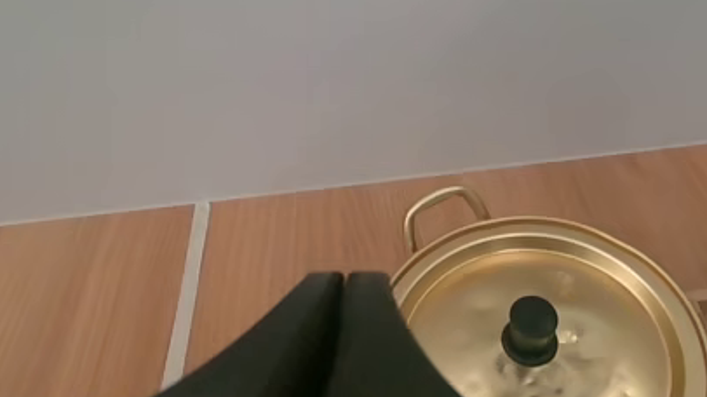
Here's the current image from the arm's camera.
Could a parallel gripper set to 1 centimeter close around the black knob at (530,338)?
A: Yes B: No
B
